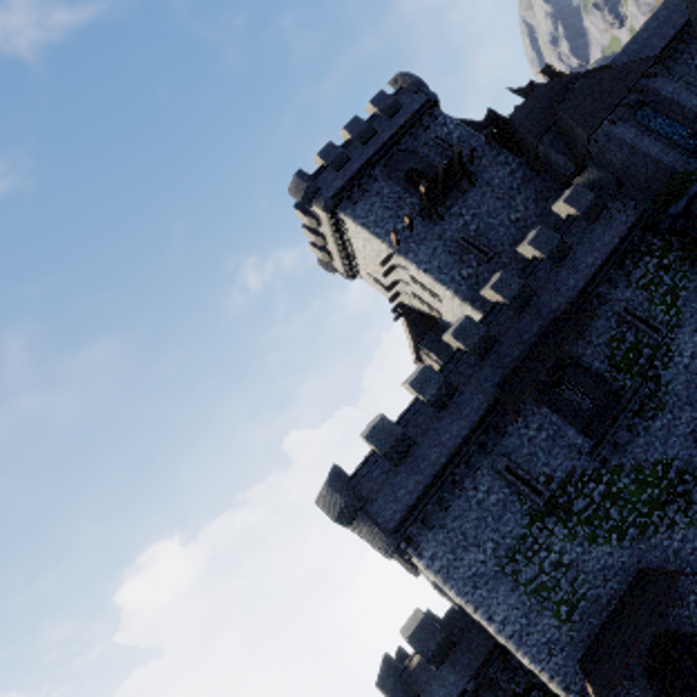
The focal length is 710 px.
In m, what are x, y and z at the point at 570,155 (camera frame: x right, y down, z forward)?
(12.88, -11.22, 39.11)

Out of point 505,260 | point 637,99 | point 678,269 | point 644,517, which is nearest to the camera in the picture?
point 644,517

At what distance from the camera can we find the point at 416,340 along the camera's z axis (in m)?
46.1

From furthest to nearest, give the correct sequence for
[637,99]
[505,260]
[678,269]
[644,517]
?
[505,260] → [637,99] → [678,269] → [644,517]

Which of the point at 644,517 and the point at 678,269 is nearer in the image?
the point at 644,517

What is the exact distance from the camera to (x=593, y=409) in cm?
3202

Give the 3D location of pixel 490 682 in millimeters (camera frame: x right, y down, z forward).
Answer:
(6401, 14272, 33509)

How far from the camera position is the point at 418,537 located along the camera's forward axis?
103ft

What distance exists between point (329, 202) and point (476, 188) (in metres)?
9.08

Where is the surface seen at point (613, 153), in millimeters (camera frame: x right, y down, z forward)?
(14171, -10480, 35978)

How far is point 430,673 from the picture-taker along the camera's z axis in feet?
113

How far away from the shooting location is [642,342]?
32.3 meters

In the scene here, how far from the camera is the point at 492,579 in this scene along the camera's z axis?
30.3 metres

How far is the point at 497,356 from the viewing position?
107 ft

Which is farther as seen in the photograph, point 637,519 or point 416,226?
point 416,226

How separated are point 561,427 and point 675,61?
3604 centimetres

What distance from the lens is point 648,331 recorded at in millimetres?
32262

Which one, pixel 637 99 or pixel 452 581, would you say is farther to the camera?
pixel 637 99

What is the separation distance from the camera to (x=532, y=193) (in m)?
41.7

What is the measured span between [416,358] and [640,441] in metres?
19.0

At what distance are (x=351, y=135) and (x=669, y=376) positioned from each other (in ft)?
78.2

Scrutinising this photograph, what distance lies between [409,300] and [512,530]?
2024cm

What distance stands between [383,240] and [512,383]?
554 inches
